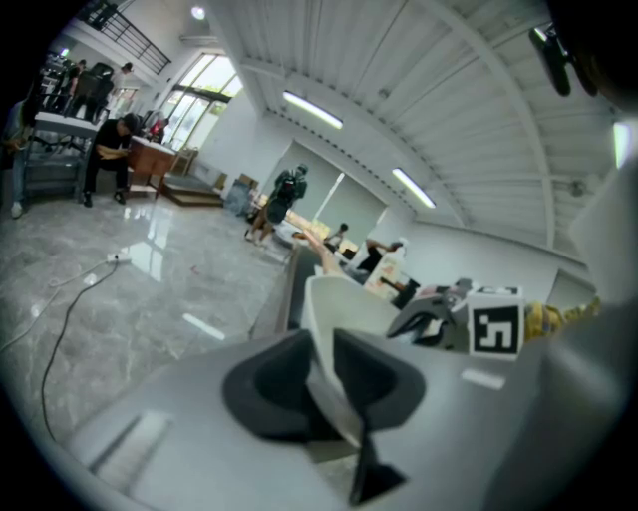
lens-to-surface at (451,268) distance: 273cm.
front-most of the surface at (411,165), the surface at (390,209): The surface at (411,165).
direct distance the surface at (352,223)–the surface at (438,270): 251cm.
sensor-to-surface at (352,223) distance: 409cm.
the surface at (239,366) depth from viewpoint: 5cm.
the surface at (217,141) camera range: 297cm.
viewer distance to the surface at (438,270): 299cm.
